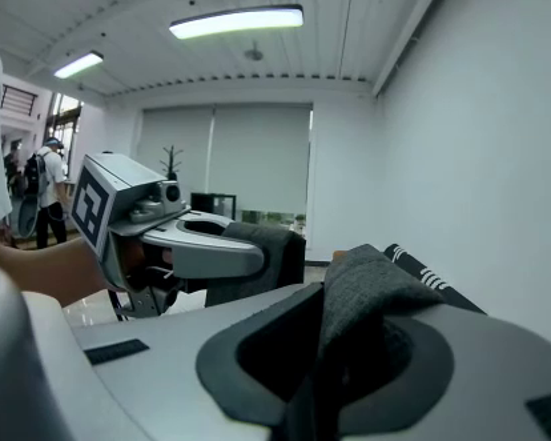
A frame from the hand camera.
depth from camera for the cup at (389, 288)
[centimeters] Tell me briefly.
I can't tell, because I don't see any cup.

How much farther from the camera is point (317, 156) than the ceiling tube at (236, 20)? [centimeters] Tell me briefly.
Approximately 161 cm.

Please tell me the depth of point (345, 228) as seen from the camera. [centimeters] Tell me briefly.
Somewhere near 272 cm.

